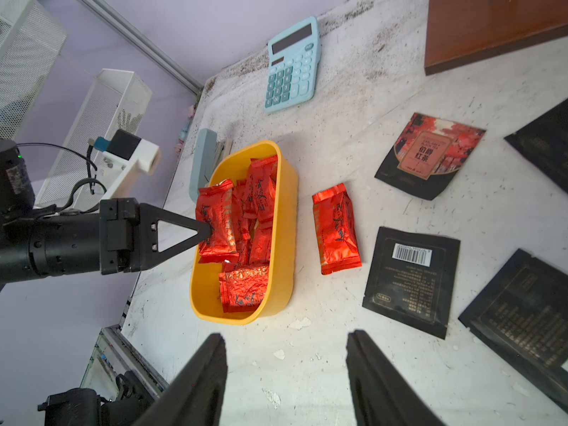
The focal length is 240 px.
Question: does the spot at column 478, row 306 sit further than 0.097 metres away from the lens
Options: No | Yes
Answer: Yes

